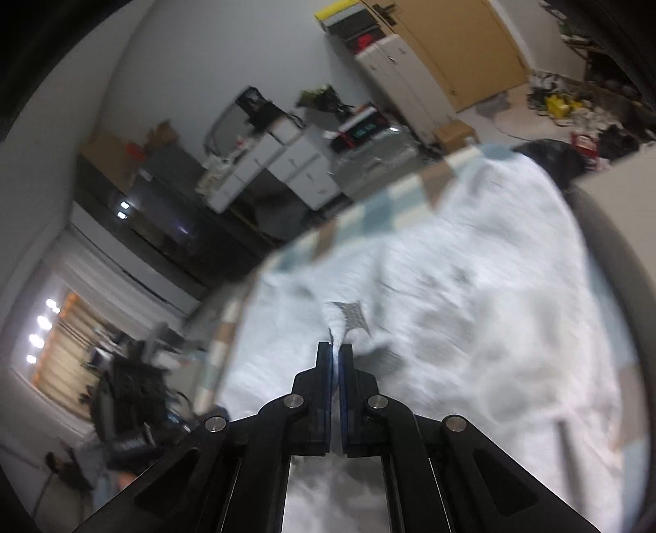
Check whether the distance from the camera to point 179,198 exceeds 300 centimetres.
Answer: no
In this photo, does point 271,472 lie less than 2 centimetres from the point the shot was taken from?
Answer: no
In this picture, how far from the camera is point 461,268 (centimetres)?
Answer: around 18.0 centimetres
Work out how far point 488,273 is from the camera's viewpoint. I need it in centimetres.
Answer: around 16.1 centimetres
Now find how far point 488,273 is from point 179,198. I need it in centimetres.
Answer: around 203.8 centimetres
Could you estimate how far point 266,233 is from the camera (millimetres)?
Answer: around 1797 millimetres
